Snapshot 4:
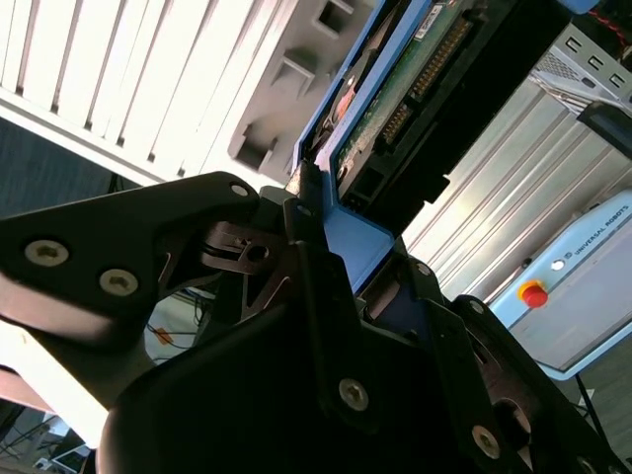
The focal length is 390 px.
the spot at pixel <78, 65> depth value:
0.43 metres
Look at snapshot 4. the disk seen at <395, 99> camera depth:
0.12 metres
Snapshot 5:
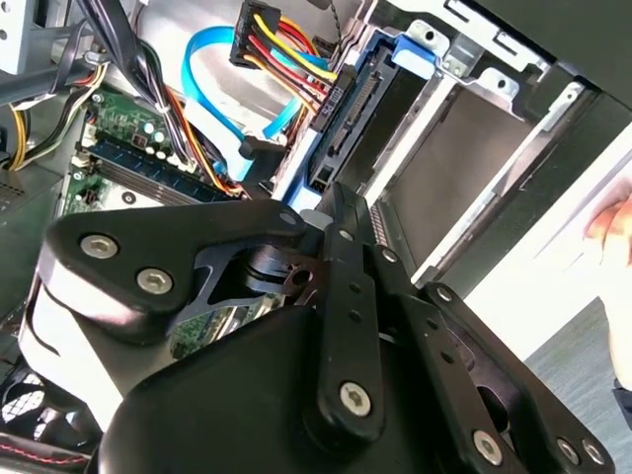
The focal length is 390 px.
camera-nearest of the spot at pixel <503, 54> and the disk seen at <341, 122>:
The spot at pixel <503, 54>
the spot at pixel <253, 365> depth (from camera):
0.07 metres
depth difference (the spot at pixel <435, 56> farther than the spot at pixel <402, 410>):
0.08 metres
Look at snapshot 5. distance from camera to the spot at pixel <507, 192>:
0.17 metres
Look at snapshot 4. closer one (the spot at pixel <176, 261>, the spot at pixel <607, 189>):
The spot at pixel <176, 261>
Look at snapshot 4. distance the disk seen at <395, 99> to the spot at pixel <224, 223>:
0.07 metres
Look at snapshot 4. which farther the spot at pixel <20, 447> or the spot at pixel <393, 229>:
The spot at pixel <20, 447>
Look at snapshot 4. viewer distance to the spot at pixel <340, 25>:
0.39 metres
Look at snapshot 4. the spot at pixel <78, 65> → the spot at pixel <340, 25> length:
0.29 metres
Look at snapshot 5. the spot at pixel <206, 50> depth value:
0.30 metres
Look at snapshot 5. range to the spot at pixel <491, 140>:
0.22 metres
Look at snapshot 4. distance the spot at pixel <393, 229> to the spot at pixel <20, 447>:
2.60 metres
